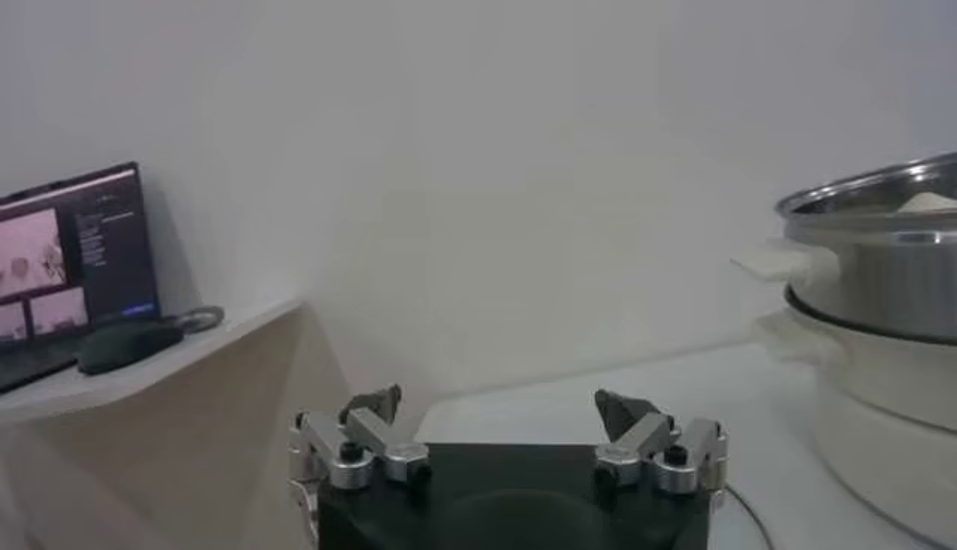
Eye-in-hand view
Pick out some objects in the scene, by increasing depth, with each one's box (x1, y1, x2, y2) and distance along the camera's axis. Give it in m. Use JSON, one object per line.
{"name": "white electric steamer pot", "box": [734, 154, 957, 549], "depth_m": 0.289}
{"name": "black computer mouse", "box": [78, 321, 184, 375], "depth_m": 0.507}
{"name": "black laptop", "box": [0, 163, 160, 392], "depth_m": 0.784}

